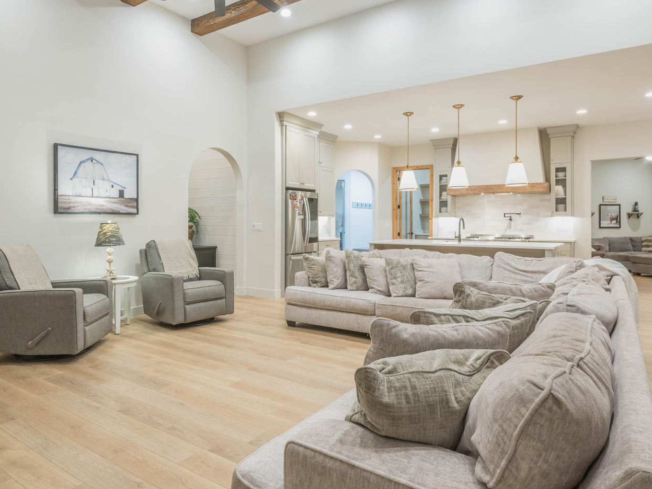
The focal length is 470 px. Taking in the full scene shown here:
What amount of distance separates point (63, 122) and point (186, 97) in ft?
5.85

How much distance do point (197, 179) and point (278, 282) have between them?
2.52 meters

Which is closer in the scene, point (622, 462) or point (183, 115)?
point (622, 462)

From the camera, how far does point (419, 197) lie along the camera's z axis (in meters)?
10.4

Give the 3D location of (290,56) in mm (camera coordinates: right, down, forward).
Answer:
(-539, -2769, 6726)

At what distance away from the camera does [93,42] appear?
5.09 meters

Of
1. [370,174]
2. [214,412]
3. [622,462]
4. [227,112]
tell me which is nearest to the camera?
[622,462]

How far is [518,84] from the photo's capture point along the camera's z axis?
5597 millimetres

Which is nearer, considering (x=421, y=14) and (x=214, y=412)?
(x=214, y=412)

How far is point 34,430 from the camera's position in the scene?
2.59m

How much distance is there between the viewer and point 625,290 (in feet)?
9.84

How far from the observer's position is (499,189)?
850 centimetres

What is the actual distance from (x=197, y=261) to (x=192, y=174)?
6.91ft

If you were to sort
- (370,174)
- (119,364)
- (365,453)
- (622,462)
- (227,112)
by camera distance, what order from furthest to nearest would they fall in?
(370,174)
(227,112)
(119,364)
(365,453)
(622,462)

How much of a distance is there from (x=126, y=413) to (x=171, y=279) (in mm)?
2255

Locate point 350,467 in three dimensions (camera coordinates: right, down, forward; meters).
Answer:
(0.05, 0.55, 1.18)

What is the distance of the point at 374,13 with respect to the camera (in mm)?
5900

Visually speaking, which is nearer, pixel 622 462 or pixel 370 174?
pixel 622 462

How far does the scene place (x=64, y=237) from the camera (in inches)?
193

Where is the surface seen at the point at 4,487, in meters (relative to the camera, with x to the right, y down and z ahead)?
(-1.43, 1.07, 2.05)

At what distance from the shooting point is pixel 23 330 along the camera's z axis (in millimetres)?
3747

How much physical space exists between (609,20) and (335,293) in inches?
146

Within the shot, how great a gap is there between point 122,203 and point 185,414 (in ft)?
11.1
